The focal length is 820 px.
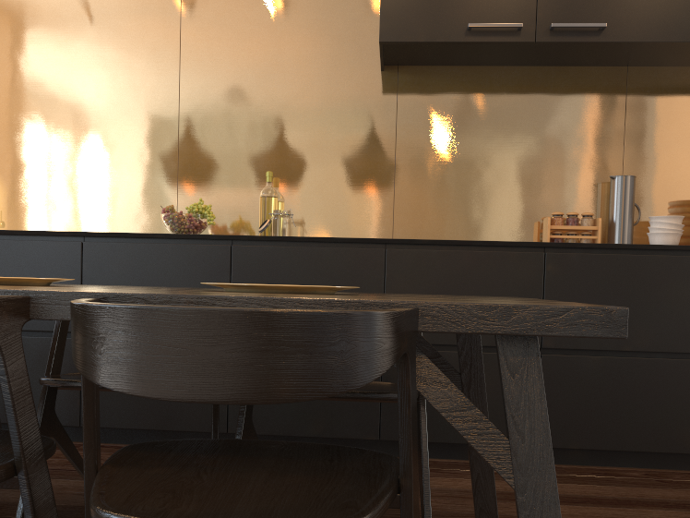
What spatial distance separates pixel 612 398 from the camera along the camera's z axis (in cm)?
322

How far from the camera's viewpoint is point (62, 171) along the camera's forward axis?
13.5 ft

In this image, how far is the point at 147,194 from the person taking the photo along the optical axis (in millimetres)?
4081

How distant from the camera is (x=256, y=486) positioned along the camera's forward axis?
1.19 metres

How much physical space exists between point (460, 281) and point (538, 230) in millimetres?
855

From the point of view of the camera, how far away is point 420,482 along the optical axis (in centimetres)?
228

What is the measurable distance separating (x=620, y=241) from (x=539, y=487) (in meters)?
2.72

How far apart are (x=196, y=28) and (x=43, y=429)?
7.81 feet

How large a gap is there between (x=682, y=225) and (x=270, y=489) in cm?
302

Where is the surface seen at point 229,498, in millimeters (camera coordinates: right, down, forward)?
(-164, 339, 1131)

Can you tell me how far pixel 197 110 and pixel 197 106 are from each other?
0.7 inches

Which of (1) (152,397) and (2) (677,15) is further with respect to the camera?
(2) (677,15)

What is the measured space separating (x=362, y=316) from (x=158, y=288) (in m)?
1.04

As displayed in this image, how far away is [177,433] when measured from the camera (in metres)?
3.36

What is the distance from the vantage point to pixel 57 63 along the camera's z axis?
4129 millimetres

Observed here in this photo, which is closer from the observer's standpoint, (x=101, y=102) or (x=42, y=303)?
(x=42, y=303)

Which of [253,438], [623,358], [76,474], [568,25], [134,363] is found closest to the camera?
[134,363]

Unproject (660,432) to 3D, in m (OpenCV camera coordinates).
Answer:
(1.24, 0.68, 3.21)

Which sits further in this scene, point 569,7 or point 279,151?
point 279,151

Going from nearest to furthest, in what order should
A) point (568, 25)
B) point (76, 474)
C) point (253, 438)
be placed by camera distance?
point (253, 438) < point (76, 474) < point (568, 25)

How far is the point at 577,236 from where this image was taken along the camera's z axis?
12.4ft

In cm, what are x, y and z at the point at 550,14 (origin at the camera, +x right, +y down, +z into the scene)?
(85, -101, 352)

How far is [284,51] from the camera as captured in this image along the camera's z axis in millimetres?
4062
